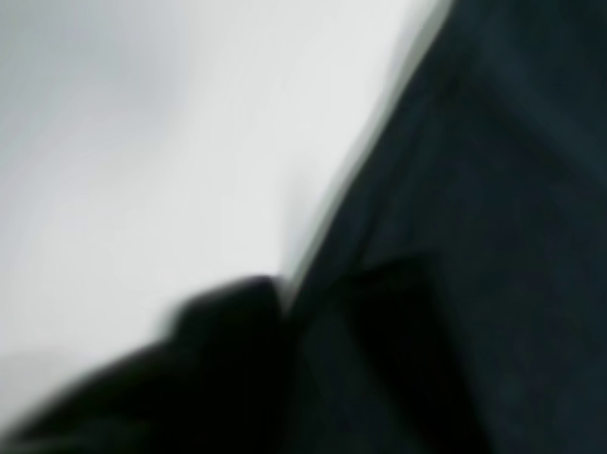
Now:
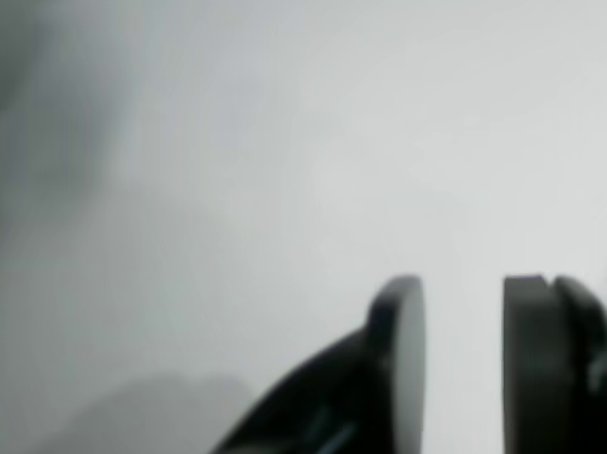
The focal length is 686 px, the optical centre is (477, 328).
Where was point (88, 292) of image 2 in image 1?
out of view
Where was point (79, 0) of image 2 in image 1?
out of view
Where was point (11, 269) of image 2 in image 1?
out of view
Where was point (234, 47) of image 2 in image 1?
out of view
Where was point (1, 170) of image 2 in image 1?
out of view
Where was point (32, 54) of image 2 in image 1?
out of view
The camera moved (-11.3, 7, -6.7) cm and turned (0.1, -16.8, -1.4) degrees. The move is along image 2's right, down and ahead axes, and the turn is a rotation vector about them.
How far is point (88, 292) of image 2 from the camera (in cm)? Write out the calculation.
Match in image 1: out of view, so can't triangulate
Depth ≈ 22.0 cm
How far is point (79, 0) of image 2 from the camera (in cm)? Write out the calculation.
Match in image 1: out of view, so can't triangulate
Depth ≈ 23.2 cm
